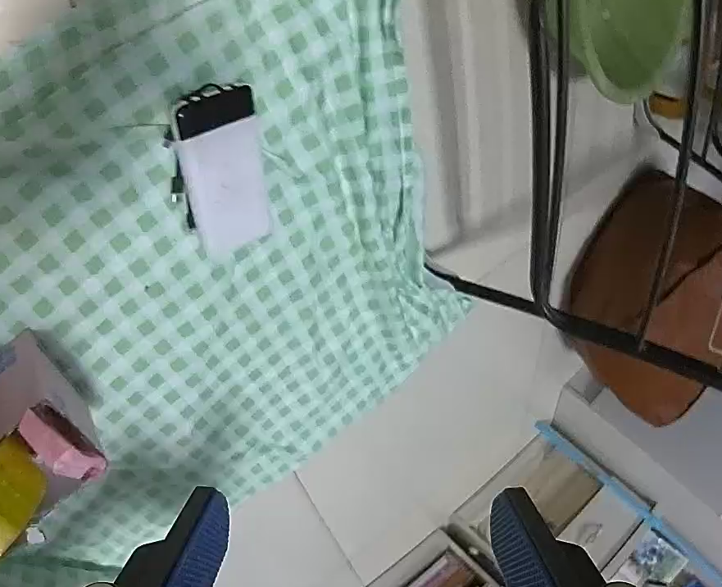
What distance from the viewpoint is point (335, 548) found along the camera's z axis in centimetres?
129.3

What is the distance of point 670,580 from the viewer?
4.928 feet

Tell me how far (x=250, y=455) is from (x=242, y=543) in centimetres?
31.3

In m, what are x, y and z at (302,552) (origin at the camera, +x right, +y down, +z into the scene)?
(-0.151, 0.655, 1.169)

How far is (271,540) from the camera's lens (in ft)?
3.38

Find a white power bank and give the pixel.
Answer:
(224,178)

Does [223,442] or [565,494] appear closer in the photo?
[223,442]

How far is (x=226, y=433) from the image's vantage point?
28.75 inches

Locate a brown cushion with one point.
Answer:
(673, 293)

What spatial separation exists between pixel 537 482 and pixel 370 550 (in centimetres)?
78.6

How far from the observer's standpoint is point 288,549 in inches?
43.45

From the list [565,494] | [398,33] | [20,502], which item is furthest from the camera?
[565,494]

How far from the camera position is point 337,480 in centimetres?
107.6

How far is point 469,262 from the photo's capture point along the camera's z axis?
3.234 feet

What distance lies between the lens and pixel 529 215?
3.442ft

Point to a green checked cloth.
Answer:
[132, 235]

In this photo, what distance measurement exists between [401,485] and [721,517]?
3.937ft

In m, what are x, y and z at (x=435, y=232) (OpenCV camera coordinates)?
(0.127, -0.106, 0.862)

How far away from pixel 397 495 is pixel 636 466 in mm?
993

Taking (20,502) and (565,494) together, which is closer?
(20,502)
